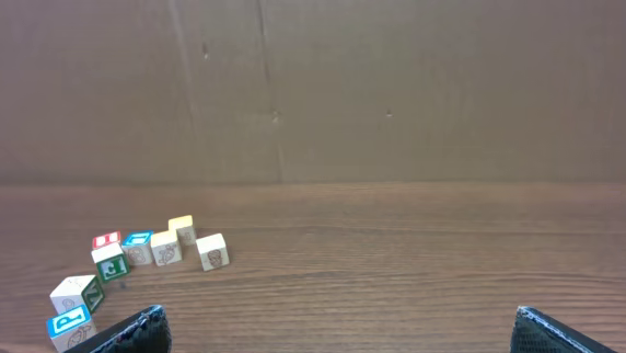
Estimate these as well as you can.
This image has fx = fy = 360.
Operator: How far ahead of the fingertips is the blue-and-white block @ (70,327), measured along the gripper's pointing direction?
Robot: 16.2 cm
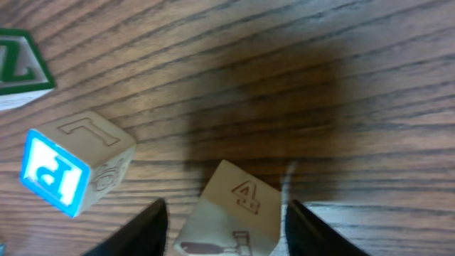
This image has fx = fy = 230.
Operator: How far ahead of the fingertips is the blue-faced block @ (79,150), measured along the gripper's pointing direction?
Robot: 0.6 cm
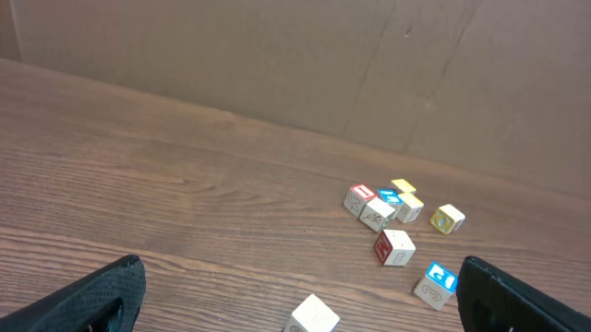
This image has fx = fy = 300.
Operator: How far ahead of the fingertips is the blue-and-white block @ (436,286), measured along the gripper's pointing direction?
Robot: 14.8 cm
